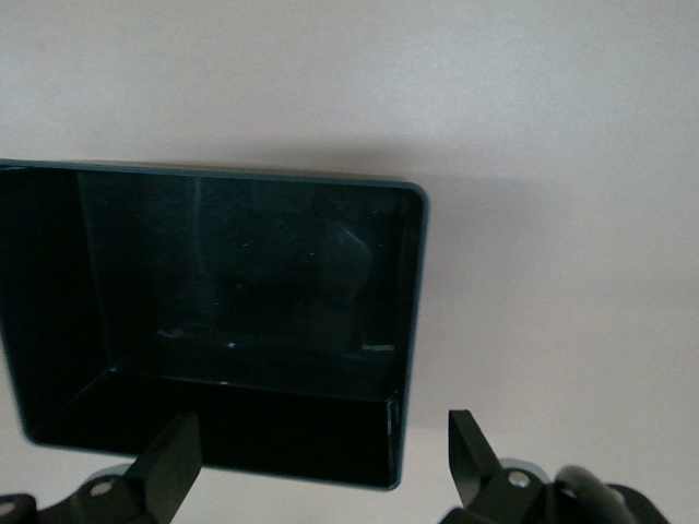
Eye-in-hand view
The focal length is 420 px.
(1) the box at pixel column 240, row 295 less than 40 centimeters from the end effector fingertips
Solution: yep
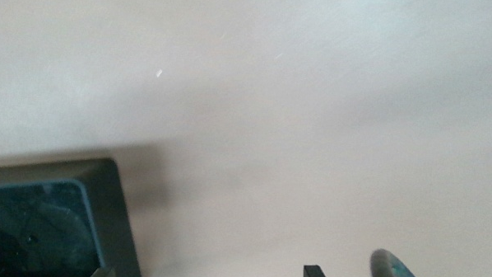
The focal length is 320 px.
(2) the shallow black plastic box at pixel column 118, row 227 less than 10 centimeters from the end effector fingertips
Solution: nope
